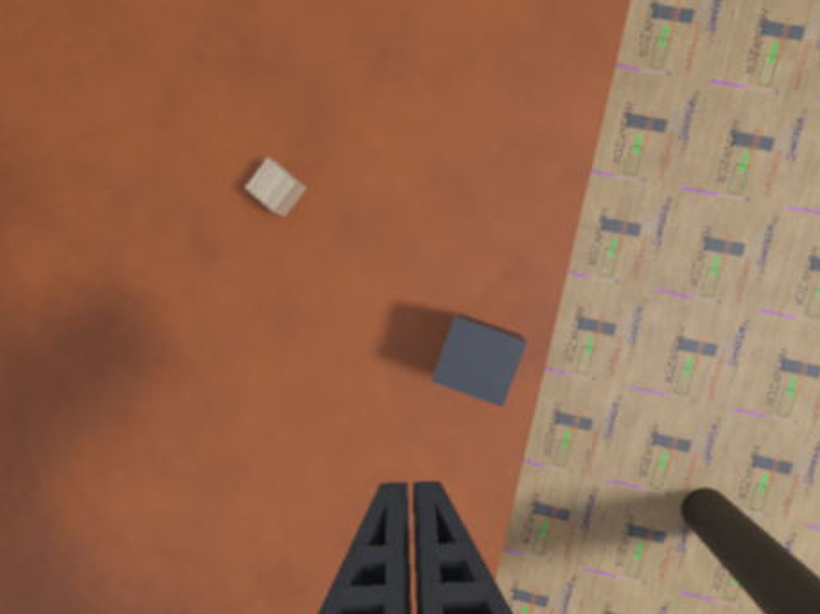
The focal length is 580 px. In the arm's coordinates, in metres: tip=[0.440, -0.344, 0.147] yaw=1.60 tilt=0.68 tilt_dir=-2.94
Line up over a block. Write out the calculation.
Block: at (479, 359)
Where the gripper would land if lowered straight down: (460, 366)
Error right in the image ≈ 0.011 m
Error up in the image ≈ 0.004 m
Image right, in the arm's axes = (cos(yaw), sin(yaw)) = (cos(1.60), sin(1.60)) = (-0.029, 1.000)
Image up, in the arm's axes = (-sin(yaw), cos(yaw)) = (-1.000, -0.029)
Move = error right × image right + error up × image up = 0.011 × (-0.029, 1.000) + 0.004 × (-1.000, -0.029) = (-0.004, 0.011) m
Goal = tip + move = (0.440, -0.344) + (-0.004, 0.011) = (0.436, -0.333) m
Distance to move = √((-0.004)² + 0.011²) = 0.012 m
Lined up before moving (within 0.02 m)? 0.012 < 0.02, so yes
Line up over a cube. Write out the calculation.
Cube: at (275, 187)
Where the gripper would land if lowered straight down: (460, 366)
Error right in the image ≈ -0.124 m
Error up in the image ≈ 0.118 m
Image right, in the arm's axes = (cos(yaw), sin(yaw)) = (cos(1.60), sin(1.60)) = (-0.029, 1.000)
Image up, in the arm's axes = (-sin(yaw), cos(yaw)) = (-1.000, -0.029)
Move = error right × image right + error up × image up = -0.124 × (-0.029, 1.000) + 0.118 × (-1.000, -0.029) = (-0.114, -0.127) m
Goal = tip + move = (0.440, -0.344) + (-0.114, -0.127) = (0.326, -0.471) m
Distance to move = √((-0.114)² + (-0.127)²) = 0.171 m
Lined up before moving (within 0.02 m)? 0.171 ≥ 0.02, so no
